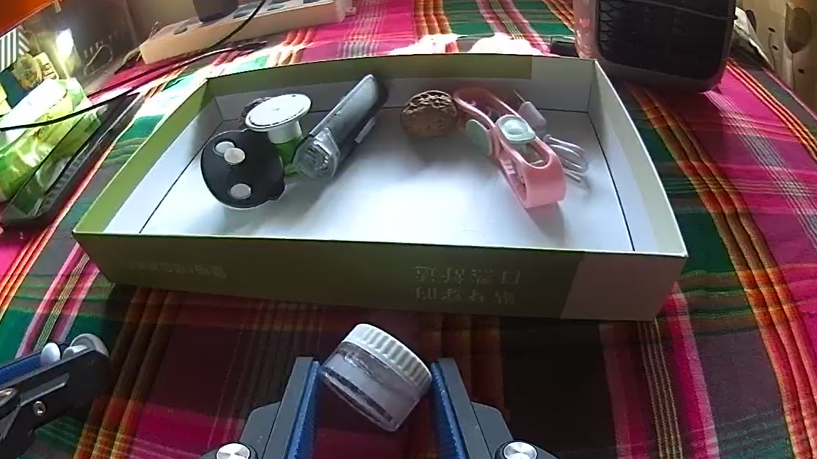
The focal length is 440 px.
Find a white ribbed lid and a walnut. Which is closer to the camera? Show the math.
White ribbed lid: pixel (394, 352), depth ≈ 11.1 cm
Walnut: pixel (429, 112), depth ≈ 20.7 cm
Compare the depths: 11.1 < 20.7
Closer to the camera: white ribbed lid
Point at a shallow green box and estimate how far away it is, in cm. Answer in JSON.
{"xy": [345, 275], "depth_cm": 14.5}
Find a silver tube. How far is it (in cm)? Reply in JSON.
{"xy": [340, 128], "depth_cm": 20.4}
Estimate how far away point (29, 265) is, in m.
0.222
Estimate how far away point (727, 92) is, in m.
0.238
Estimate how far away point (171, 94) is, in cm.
34.6
